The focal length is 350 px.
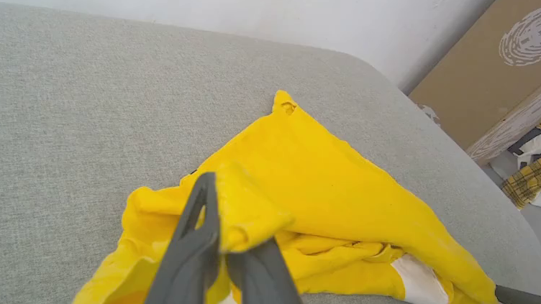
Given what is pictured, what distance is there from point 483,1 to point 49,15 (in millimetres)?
1164

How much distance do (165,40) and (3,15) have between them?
176 millimetres

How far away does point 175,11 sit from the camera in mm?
624

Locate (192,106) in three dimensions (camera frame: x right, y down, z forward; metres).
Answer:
(-0.079, -0.046, 0.351)

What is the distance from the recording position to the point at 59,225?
0.215 m

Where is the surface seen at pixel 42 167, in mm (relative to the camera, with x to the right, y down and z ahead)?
(-158, 11, 233)

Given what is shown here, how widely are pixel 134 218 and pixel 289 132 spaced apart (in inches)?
7.92

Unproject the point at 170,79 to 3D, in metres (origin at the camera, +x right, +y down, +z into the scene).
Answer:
(-0.108, -0.078, 0.370)

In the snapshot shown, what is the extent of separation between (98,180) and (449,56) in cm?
112.4

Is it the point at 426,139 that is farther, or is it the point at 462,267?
the point at 426,139

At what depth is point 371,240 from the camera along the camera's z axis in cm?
31.0

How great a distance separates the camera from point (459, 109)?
1104mm

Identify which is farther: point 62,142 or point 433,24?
point 433,24

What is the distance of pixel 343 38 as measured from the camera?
908mm

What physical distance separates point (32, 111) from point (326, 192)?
0.255m

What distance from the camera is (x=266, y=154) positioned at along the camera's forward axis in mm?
343

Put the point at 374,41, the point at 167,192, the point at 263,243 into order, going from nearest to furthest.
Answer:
1. the point at 263,243
2. the point at 167,192
3. the point at 374,41

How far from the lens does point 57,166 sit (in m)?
0.239

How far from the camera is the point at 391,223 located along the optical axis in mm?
324

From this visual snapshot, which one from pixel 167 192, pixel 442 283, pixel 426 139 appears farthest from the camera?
pixel 426 139

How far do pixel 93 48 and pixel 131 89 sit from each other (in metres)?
0.079

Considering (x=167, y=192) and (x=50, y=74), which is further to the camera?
(x=50, y=74)

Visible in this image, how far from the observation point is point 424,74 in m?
1.249
